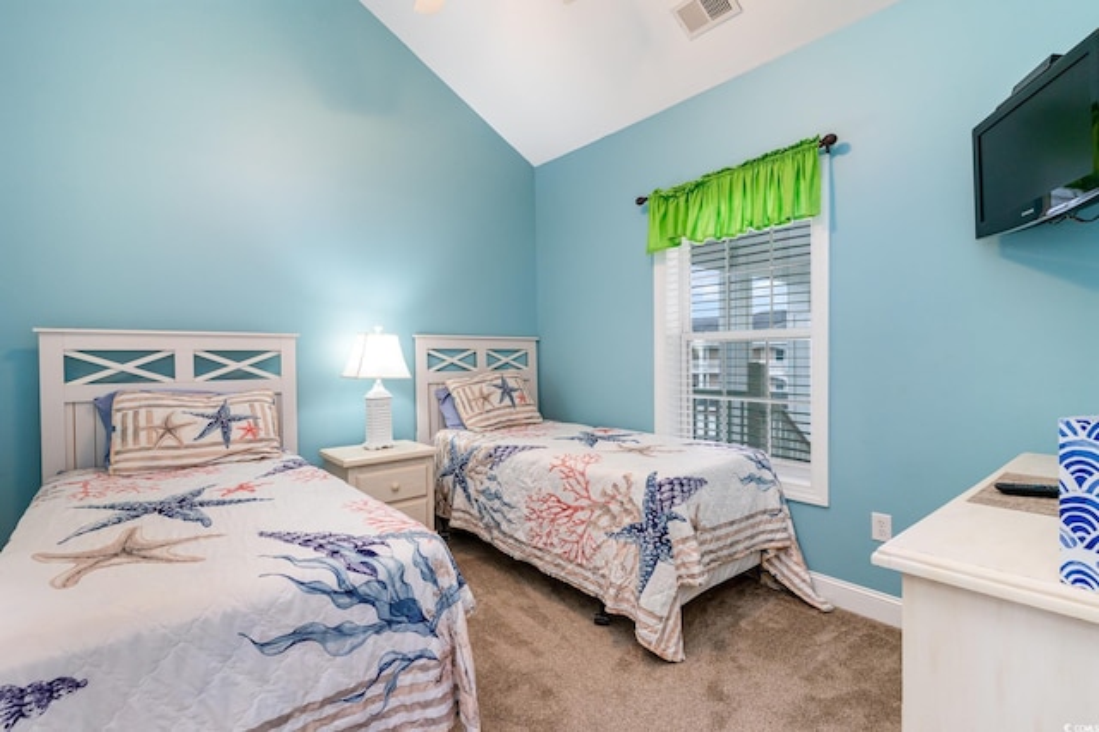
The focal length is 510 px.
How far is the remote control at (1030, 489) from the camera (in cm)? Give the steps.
Edges: (994, 488), (1059, 492)
True size across the view ≈ 15.1 cm
Size in pixels = √((1059 - 994)² + (492 - 488)²) = 65 px
Depth = focal length × true size / size in pixels = 510 × 15.1 / 65 = 118.5 cm
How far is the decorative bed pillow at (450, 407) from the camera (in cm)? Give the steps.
Edges: (439, 387), (456, 429)
True size across the view ≈ 28.7 cm
Size in pixels = √((456 - 439)² + (429 - 387)²) = 45 px
Depth = focal length × true size / size in pixels = 510 × 28.7 / 45 = 325.3 cm
